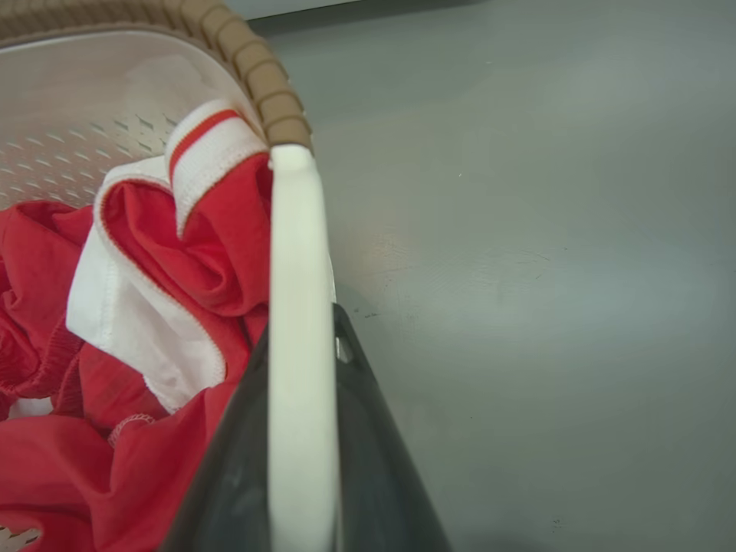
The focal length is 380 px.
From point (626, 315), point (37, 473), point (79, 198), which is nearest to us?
point (37, 473)

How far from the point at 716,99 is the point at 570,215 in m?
0.158

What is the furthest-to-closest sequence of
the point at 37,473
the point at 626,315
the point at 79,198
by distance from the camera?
the point at 626,315 → the point at 79,198 → the point at 37,473

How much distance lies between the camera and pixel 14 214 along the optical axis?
0.554 feet

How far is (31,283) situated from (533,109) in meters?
0.418

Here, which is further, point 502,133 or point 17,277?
point 502,133

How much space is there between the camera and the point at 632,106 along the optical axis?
0.369m

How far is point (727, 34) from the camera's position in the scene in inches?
14.31

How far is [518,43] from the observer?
1.298 ft

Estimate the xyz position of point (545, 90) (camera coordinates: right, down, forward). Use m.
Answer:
(0.165, -0.174, 0.385)

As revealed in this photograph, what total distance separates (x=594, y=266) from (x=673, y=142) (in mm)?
128

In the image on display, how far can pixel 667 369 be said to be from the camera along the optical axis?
1.023 feet

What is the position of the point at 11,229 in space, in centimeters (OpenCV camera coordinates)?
(-17.8, -2.4, 16.7)

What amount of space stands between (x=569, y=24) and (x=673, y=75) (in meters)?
0.103

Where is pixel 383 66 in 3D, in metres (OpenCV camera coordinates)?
(0.014, -0.211, 0.398)

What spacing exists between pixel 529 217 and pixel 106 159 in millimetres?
329

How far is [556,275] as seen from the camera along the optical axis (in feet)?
1.138

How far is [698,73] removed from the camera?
36.3 centimetres

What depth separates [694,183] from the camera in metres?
0.348

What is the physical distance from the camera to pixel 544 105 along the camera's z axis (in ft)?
1.255

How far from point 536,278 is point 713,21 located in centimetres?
28.3

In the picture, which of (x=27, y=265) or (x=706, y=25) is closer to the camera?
(x=27, y=265)

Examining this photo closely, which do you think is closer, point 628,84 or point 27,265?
point 27,265
